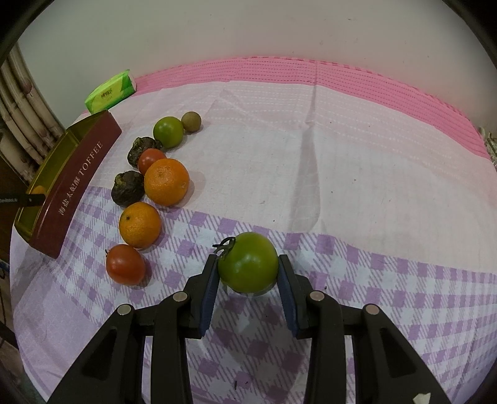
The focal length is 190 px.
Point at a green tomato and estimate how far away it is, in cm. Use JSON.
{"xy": [247, 264], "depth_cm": 9.9}
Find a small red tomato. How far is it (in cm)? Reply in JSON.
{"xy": [149, 156], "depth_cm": 16.1}
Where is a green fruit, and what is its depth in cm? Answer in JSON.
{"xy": [168, 131], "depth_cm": 17.9}
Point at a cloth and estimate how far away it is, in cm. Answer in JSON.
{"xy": [365, 178], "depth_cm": 14.9}
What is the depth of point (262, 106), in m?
0.218
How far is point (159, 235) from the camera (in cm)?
14.8
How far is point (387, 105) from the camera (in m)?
0.209
